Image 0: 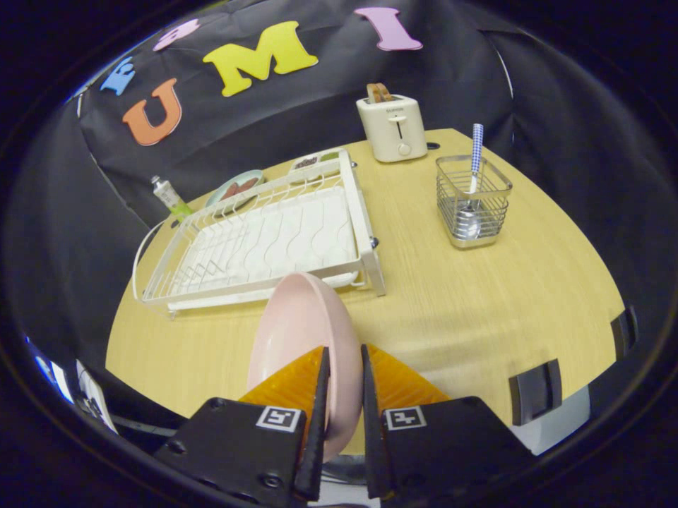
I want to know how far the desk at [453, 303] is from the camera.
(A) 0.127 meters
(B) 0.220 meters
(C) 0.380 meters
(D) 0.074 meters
B

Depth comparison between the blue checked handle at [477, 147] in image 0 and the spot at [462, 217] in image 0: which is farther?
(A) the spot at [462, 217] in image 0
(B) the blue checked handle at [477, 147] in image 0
A

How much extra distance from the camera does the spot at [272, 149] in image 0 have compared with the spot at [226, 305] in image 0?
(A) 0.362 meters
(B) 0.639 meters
A

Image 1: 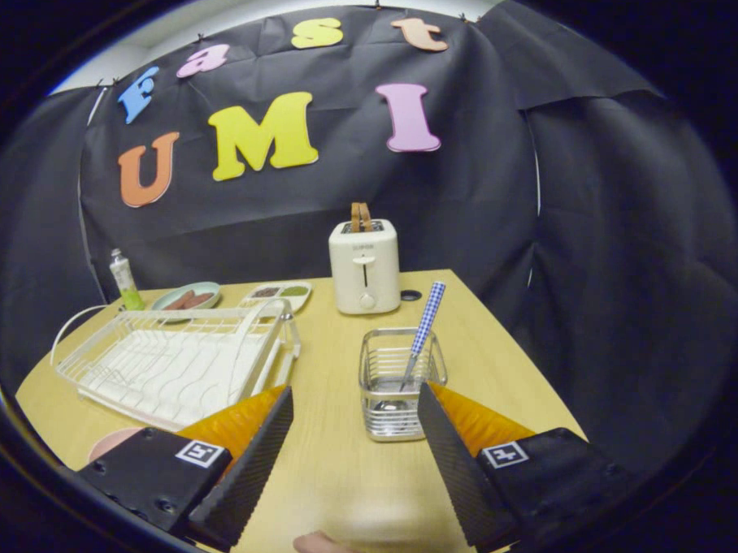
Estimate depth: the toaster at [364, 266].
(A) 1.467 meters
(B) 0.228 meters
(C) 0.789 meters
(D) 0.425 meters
D

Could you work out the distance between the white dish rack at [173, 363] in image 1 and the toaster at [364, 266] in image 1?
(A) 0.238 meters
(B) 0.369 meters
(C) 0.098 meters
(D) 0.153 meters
B

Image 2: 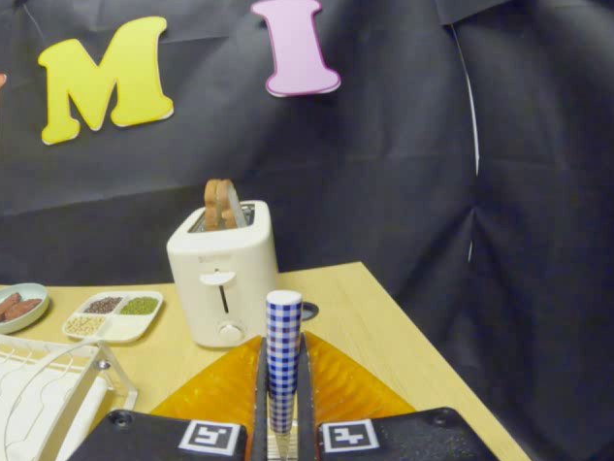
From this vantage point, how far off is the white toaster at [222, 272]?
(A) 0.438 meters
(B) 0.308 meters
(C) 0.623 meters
B

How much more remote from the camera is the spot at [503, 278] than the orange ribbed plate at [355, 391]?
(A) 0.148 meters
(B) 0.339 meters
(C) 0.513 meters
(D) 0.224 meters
C

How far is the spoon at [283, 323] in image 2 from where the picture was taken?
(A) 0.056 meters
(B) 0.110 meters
B

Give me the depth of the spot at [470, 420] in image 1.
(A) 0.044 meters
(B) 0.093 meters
B

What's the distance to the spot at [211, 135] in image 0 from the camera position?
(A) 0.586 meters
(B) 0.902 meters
A

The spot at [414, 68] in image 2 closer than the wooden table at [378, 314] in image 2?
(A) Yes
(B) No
B

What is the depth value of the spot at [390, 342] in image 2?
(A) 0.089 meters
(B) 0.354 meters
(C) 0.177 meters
B

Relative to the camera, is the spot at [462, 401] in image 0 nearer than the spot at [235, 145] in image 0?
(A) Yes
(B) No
A

